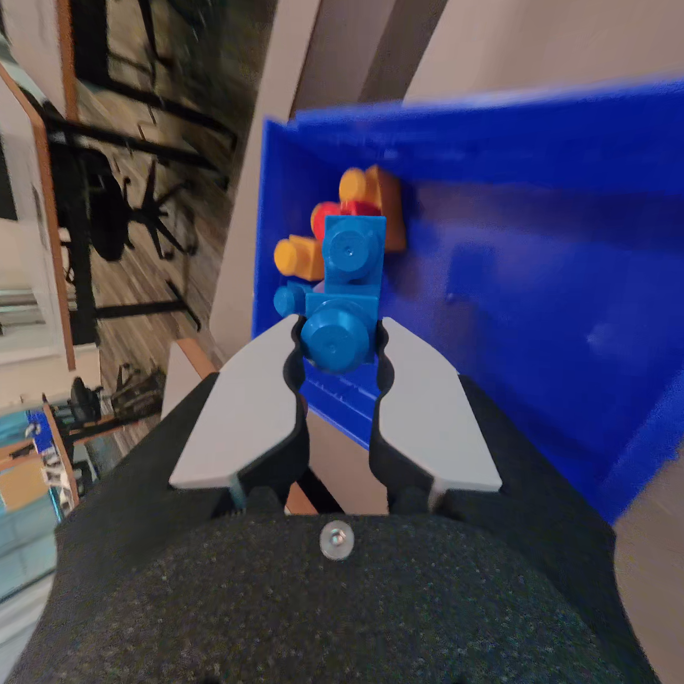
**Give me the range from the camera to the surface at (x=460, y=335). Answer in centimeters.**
25.5 centimeters

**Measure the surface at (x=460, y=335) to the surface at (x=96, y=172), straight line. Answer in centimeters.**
172.5 centimeters

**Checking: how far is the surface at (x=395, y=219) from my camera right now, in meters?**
0.255 meters

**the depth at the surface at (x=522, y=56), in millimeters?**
193 millimeters

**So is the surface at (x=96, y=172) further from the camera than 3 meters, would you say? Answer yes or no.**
no

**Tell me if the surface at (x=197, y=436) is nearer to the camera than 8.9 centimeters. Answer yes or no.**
yes

